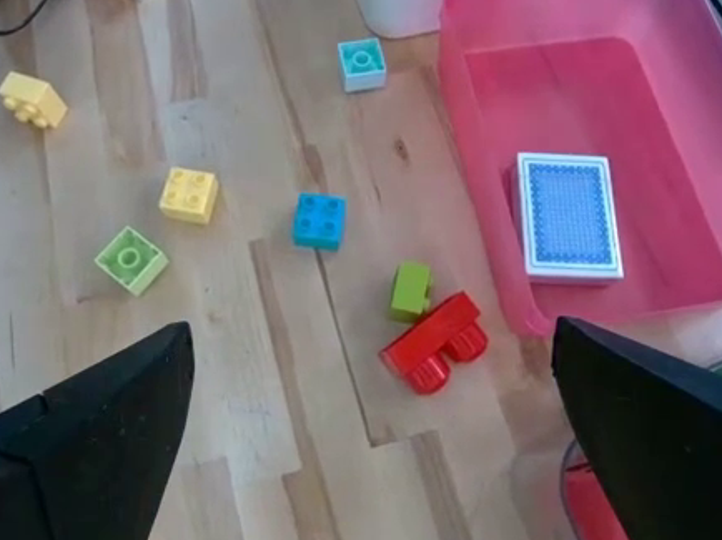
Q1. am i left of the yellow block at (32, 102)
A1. no

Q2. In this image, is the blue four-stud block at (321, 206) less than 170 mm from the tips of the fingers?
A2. no

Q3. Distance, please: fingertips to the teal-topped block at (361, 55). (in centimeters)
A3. About 34.8 cm straight-line.

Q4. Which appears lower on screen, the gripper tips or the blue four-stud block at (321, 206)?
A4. In the photo, the gripper tips appear lower than the blue four-stud block at (321, 206).

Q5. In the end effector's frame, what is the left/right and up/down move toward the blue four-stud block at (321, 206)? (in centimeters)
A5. Shift 2.0 cm left and 4.2 cm down.

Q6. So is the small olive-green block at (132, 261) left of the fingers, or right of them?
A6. From what I can see, left.

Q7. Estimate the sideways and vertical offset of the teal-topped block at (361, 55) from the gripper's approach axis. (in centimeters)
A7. Move the gripper 0.9 cm right and 5.5 cm up.

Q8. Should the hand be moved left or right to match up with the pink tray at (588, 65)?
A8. Right!

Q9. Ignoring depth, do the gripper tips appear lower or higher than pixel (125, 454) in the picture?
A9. In the picture, the gripper tips appear higher than pixel (125, 454).

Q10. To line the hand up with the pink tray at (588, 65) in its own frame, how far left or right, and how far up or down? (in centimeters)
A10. To center the pink tray at (588, 65) on the tool axis, the gripper moves 19.3 cm right and 4.8 cm up.

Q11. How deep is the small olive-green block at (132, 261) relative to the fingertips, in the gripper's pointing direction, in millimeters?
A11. 239 mm.

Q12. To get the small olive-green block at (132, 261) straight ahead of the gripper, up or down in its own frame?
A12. Shift down.

